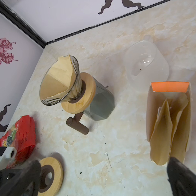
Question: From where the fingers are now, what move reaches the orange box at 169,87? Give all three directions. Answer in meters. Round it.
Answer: right 0.10 m, then up 0.01 m, then forward 0.11 m

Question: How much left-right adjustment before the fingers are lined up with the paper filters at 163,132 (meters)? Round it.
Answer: right 0.09 m

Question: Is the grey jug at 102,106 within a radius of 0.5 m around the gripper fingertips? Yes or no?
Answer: yes

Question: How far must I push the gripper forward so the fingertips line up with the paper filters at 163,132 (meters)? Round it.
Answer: roughly 0.09 m

